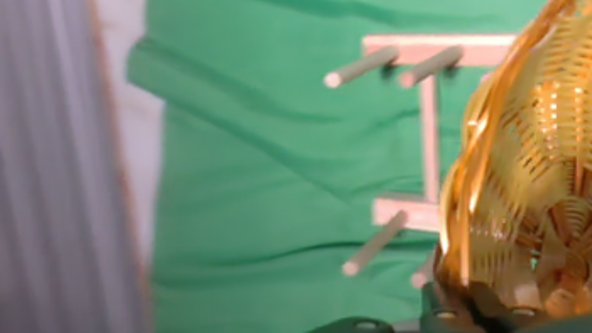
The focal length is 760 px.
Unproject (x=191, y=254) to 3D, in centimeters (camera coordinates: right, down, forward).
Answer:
(-8.5, 7.1, 63.3)

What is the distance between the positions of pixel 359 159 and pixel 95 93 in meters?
0.240

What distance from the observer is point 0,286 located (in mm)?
771

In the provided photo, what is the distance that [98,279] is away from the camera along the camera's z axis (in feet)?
2.308

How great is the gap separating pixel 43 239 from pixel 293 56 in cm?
32.9

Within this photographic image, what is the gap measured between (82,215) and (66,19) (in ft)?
0.571

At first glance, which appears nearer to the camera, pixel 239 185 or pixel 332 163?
pixel 332 163

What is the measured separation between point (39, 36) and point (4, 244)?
0.219 m

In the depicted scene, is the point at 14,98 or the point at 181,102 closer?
the point at 181,102

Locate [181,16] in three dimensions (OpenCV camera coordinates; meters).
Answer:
(-0.085, -0.112, 0.566)

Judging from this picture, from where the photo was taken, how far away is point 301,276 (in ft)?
1.931

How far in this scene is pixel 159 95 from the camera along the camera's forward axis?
58.9 cm

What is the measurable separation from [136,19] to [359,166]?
0.696 feet

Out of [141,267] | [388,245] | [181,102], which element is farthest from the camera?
[141,267]

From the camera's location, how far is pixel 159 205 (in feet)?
2.079

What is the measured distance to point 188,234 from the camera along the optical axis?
2.061 ft

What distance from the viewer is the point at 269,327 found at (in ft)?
2.031

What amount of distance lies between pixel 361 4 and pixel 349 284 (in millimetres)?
208

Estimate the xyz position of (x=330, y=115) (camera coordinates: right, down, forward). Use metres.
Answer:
(0.024, -0.036, 0.534)

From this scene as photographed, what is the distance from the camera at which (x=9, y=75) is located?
26.60 inches

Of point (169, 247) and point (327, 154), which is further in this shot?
point (169, 247)

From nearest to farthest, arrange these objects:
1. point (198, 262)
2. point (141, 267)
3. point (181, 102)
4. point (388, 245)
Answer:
point (388, 245), point (181, 102), point (198, 262), point (141, 267)

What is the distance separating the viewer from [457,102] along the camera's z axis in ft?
1.599
